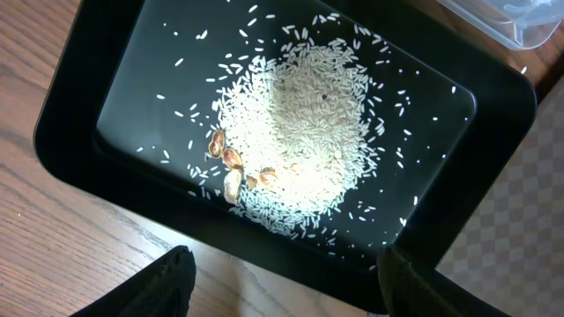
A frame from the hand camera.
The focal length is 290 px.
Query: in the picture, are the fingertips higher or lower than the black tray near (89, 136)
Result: lower
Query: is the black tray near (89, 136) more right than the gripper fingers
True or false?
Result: false
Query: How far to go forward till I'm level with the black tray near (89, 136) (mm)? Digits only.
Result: 118
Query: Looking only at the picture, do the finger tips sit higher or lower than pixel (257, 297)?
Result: higher
